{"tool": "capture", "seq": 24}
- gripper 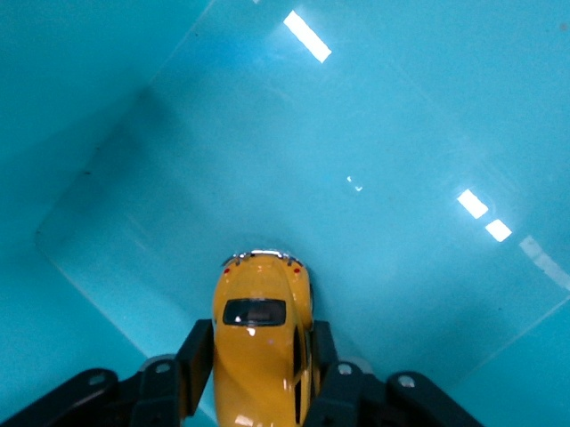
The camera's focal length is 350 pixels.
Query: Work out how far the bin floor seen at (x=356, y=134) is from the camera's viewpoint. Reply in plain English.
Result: From where the picture was taken, the bin floor seen at (x=356, y=134) is about 16.5 cm away.
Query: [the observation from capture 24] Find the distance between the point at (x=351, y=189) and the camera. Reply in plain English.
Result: Relative to the camera, the point at (x=351, y=189) sits at a depth of 16.9 cm.
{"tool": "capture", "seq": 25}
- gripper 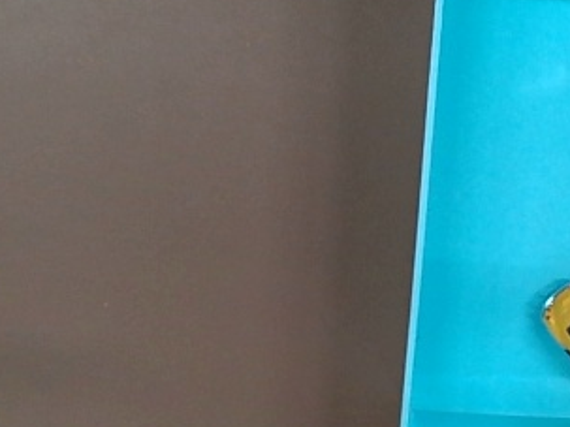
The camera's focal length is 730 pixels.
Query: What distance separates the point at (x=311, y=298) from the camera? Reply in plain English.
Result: The photo places the point at (x=311, y=298) at a depth of 51.9 cm.
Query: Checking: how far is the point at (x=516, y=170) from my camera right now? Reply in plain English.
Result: The photo places the point at (x=516, y=170) at a depth of 49.2 cm.
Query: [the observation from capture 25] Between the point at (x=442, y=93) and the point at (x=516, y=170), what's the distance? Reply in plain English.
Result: The point at (x=516, y=170) lies at a distance from the point at (x=442, y=93) of about 7.3 cm.
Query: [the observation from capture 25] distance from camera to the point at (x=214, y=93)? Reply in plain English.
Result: Seen from the camera, the point at (x=214, y=93) lies at a depth of 50.9 cm.
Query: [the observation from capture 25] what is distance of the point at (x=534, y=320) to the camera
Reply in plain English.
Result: From where the picture was taken, the point at (x=534, y=320) is about 50.3 cm away.
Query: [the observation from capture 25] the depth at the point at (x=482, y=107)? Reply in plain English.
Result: Relative to the camera, the point at (x=482, y=107) sits at a depth of 49.0 cm.
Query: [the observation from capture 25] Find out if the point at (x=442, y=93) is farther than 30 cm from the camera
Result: yes
